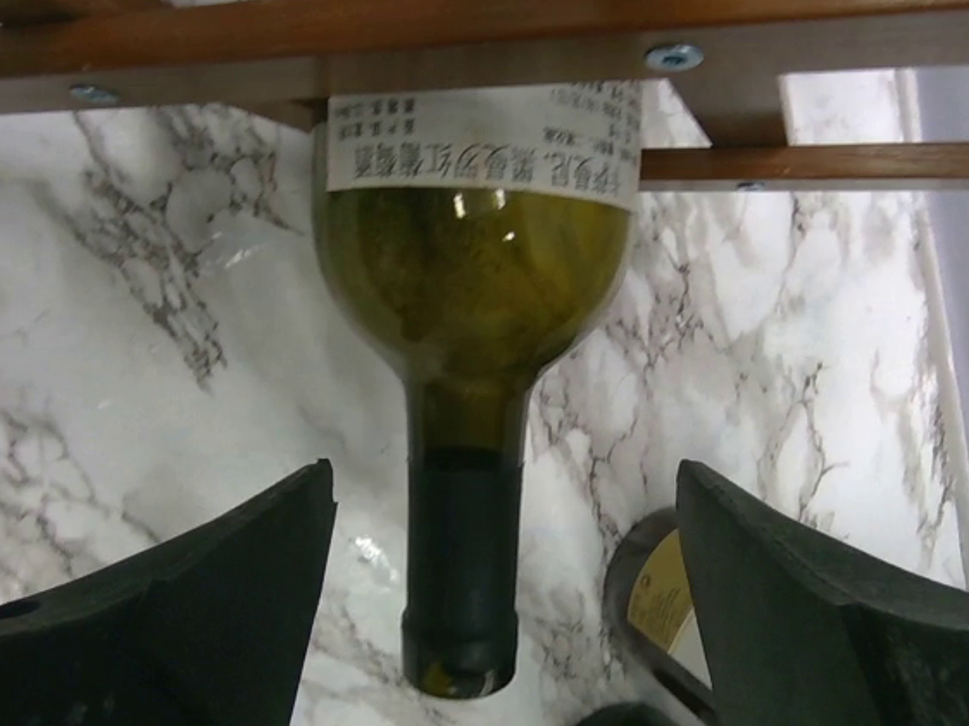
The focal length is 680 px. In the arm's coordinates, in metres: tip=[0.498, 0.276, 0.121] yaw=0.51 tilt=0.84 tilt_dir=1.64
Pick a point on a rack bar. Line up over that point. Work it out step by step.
Rack bar: pixel (490, 31)
Where the gripper would land: (486, 468)
Error right in the picture ≈ -0.021 m
Error up in the picture ≈ 0.073 m
Picture right, in the arm's axes = (cos(yaw), sin(yaw)) = (cos(0.51), sin(0.51)) = (0.873, 0.488)
Picture up, in the arm's axes = (-sin(yaw), cos(yaw)) = (-0.488, 0.873)
Move = error right * picture right + error up * picture up = -0.021 * (0.873, 0.488) + 0.073 * (-0.488, 0.873) = (-0.054, 0.053) m
Target = tip + move = (0.498, 0.276) + (-0.054, 0.053) = (0.444, 0.329) m
Length of the move = sqrt((-0.054)^2 + 0.053^2) = 0.076 m
Already lined up (within 0.02 m)? 0.076 >= 0.02, so no
